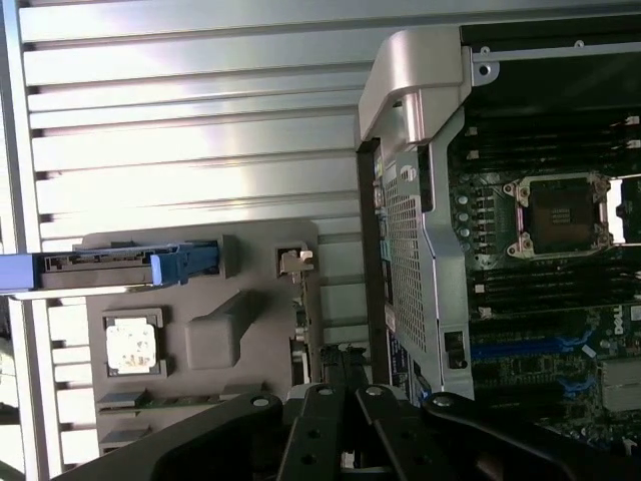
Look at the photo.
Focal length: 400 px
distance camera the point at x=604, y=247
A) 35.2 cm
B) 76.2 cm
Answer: A) 35.2 cm
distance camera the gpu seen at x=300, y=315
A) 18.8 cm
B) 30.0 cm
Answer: B) 30.0 cm
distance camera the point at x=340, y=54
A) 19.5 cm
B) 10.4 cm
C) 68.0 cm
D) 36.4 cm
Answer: D) 36.4 cm
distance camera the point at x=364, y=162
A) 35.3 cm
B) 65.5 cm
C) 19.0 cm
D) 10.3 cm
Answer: A) 35.3 cm
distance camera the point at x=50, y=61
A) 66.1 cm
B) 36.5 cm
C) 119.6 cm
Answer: B) 36.5 cm
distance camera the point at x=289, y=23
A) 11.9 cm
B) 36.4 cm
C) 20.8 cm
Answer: B) 36.4 cm
